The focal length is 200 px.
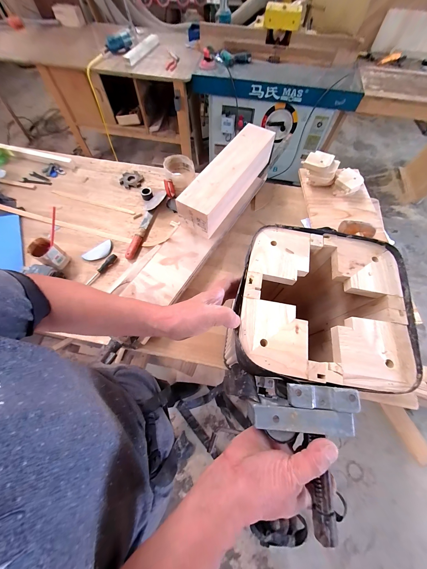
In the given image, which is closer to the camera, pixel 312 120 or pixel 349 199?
pixel 349 199

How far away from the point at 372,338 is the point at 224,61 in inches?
77.50

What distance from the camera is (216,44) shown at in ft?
4.705

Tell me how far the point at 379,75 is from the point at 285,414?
2229 mm

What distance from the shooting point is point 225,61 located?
1404 millimetres

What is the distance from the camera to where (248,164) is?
2.336 feet

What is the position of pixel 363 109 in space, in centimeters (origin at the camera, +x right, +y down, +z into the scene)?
(102.9, -119.9, 140.6)

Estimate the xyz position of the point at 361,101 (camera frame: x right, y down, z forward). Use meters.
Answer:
(0.981, -1.215, 1.356)

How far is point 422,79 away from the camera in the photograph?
4.450ft

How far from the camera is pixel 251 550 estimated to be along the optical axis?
1.031m

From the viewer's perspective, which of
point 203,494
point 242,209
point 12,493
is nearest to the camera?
point 12,493

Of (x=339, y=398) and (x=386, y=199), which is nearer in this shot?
(x=339, y=398)

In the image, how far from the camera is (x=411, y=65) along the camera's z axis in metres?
1.424

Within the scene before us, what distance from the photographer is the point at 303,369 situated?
26.8 centimetres

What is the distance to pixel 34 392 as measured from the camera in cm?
19.9

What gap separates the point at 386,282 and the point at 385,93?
67.88 inches

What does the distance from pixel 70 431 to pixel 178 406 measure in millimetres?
1134

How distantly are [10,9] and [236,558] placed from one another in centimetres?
363.0

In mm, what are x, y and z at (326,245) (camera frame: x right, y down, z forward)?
(194, -67, 351)

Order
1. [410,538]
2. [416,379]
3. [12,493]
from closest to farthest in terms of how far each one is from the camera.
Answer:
[12,493]
[416,379]
[410,538]

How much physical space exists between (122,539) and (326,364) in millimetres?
332

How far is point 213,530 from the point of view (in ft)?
0.688

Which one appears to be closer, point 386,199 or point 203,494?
point 203,494
